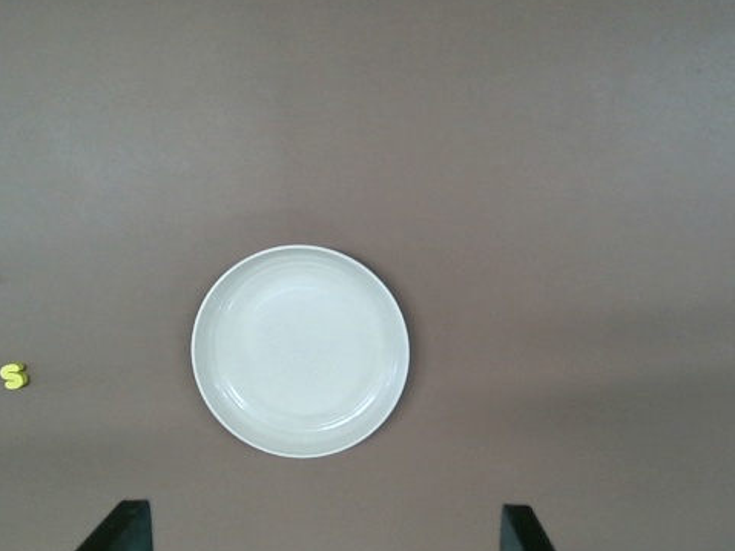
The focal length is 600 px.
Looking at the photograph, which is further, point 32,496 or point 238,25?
point 32,496

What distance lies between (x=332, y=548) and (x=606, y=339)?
339mm

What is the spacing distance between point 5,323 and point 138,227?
6.45 inches

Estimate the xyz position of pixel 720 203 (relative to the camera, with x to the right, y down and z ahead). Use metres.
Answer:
(0.321, -0.066, 0.538)

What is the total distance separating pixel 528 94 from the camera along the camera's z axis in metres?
0.532

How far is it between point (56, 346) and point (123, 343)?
2.63 inches

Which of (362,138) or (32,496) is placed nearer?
(362,138)

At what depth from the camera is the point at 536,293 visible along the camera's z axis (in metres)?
0.551

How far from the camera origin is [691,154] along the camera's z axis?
53.4 centimetres

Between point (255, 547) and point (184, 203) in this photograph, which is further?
point (255, 547)

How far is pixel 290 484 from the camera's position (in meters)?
0.578

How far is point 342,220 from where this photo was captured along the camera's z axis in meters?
0.549

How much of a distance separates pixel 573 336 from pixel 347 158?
26.7 cm

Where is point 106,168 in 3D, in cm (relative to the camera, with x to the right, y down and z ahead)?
(-24.0, -9.8, 54.9)

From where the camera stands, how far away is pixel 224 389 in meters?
0.558

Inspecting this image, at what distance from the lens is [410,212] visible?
0.546 m

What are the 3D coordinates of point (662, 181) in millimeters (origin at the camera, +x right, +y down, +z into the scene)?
(266, -85, 537)

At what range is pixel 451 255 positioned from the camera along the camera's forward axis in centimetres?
54.9

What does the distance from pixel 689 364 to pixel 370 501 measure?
33.3 centimetres

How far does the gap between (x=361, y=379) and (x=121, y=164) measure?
29.7 centimetres

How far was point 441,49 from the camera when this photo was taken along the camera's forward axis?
0.530m
